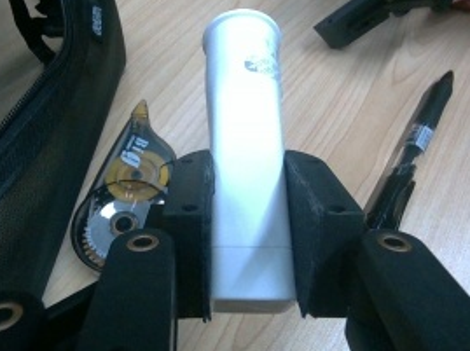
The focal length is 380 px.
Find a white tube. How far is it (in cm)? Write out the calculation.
Location: (243, 137)
Opposite edges: (212, 162), (282, 159)
Span in pixels = √((282 - 212)² + (162 - 159)²) = 70 px
Actual span ≈ 2.0 cm
Depth = focal length · actual span / span in pixels = 380 · 2.0 / 70 = 10.9 cm
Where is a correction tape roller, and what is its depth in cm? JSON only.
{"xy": [126, 189], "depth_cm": 17.8}
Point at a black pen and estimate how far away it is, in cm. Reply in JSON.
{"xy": [413, 149], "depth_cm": 19.9}
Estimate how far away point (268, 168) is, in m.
0.104
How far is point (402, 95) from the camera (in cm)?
23.2
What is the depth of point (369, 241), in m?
0.073
